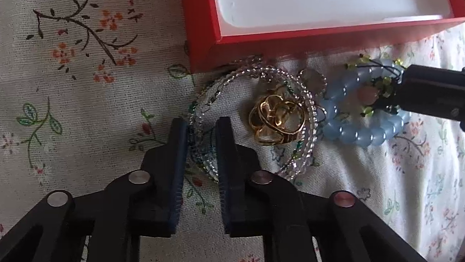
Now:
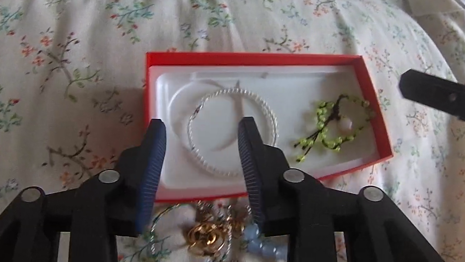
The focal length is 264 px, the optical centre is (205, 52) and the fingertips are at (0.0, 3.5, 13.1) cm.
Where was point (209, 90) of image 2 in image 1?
out of view
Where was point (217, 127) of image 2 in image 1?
out of view
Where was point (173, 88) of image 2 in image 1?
out of view
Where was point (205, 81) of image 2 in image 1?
out of view
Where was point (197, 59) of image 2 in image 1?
out of view
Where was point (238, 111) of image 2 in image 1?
out of view
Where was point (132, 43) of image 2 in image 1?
out of view
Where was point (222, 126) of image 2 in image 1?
out of view
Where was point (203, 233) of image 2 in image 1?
[269, 111]
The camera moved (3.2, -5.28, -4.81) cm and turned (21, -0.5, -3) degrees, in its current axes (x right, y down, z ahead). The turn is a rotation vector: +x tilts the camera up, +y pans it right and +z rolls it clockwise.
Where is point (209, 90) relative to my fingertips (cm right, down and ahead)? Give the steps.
Same point in image 1: out of view, so can't triangulate
Depth by eye ≈ 18.4 cm
Right of the camera = (x − centre x) × depth ÷ focal length = (209 − 205) × 18.4 ÷ 264 = 0.3 cm
Down from the camera = (y − centre y) × depth ÷ focal length = (90 − 52) × 18.4 ÷ 264 = 2.6 cm
Offset = (right, down, depth) − fingertips = (0.3, 2.6, 18.4) − (0.0, 3.5, 13.1) = (0.3, -0.9, 5.3) cm
Would the fingertips close on that exact spot? no
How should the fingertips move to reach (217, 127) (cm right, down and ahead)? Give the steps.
Same point in image 1: out of view, so can't triangulate
Depth by eye ≈ 17.2 cm
Right of the camera ≈ 0.9 cm
Down from the camera ≈ 5.0 cm
Offset = (right, down, depth) − fingertips = (0.9, 5.0, 17.2) − (0.0, 3.5, 13.1) = (0.9, 1.5, 4.1) cm
Would the fingertips close on that exact spot? no
